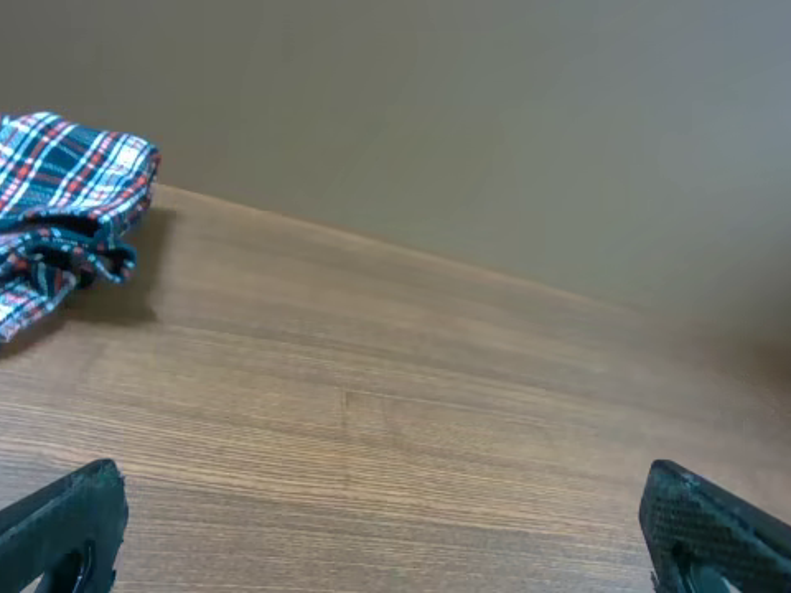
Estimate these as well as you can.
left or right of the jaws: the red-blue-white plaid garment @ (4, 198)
left
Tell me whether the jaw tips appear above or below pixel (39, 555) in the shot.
above
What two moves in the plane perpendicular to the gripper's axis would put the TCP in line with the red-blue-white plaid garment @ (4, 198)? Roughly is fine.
27 cm to the left, then 3 cm down
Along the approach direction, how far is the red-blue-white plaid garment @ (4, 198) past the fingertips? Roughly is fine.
approximately 29 cm
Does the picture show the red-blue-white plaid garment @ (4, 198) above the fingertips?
yes
